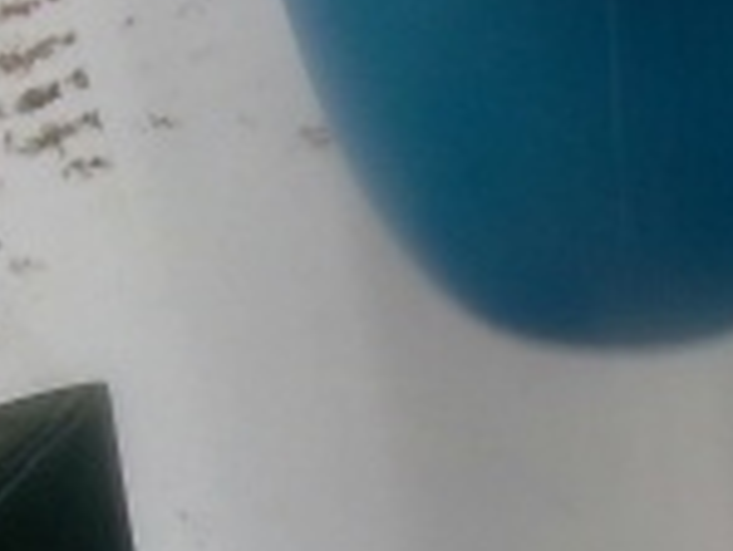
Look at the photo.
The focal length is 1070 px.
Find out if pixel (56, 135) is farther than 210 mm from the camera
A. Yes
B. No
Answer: A
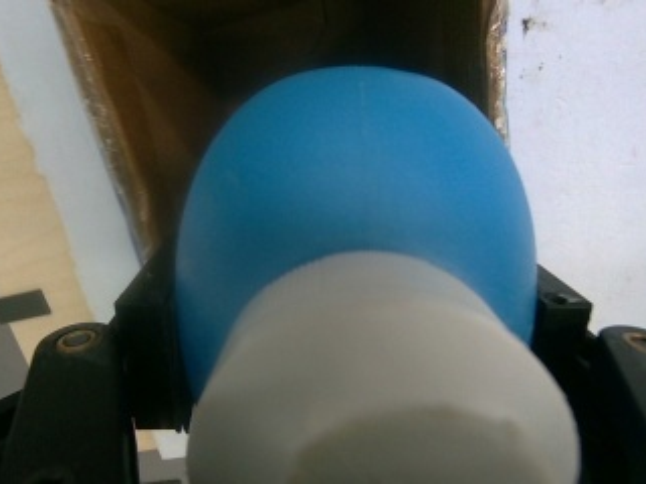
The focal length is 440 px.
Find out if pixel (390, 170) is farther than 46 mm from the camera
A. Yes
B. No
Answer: A
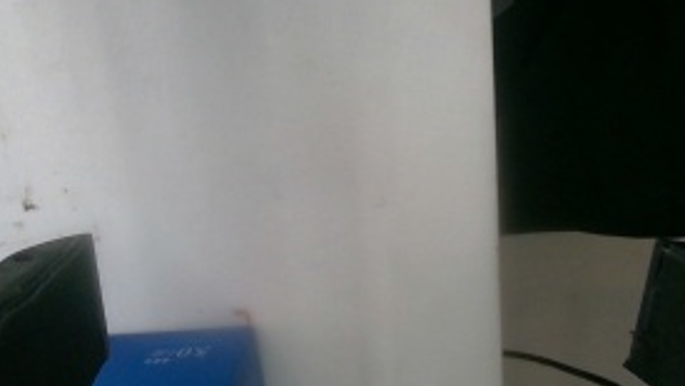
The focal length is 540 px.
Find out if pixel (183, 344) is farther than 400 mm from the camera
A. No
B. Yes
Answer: A
